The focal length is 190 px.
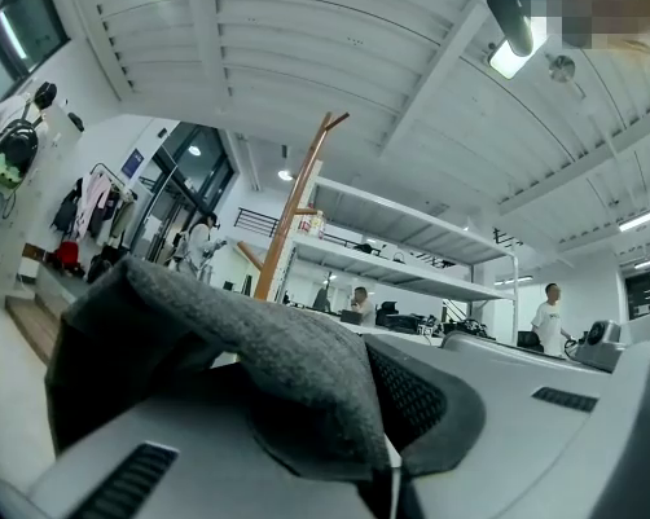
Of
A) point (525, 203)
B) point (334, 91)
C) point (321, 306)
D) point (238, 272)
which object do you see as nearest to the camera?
point (334, 91)

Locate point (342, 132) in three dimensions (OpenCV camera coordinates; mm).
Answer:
(159, -1417, 1922)

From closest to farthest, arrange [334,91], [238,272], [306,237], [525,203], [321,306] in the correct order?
[306,237], [334,91], [525,203], [321,306], [238,272]

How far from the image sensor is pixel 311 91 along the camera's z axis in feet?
4.953

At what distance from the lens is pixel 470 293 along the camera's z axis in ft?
4.335

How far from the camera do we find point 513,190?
176.7 cm

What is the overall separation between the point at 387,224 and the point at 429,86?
3.869ft

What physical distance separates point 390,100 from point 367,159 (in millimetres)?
687

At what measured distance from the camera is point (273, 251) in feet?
1.546

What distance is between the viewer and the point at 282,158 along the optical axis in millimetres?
5590

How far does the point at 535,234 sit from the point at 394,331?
11.453ft

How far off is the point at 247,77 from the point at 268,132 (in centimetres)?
63.0

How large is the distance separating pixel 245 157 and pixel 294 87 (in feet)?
17.263

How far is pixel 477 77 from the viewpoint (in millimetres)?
852

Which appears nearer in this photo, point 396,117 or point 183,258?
point 396,117

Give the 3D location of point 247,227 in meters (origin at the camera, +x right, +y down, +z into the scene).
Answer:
(-2.954, -1.192, 7.313)

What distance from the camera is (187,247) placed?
2.392 metres

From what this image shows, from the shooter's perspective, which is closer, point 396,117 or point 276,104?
point 396,117

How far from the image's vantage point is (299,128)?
1859 mm

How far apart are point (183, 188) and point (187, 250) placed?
10.066 ft

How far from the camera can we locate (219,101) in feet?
5.447

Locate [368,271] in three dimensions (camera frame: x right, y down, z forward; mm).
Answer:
(333, 93, 1488)

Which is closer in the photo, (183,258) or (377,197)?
(377,197)
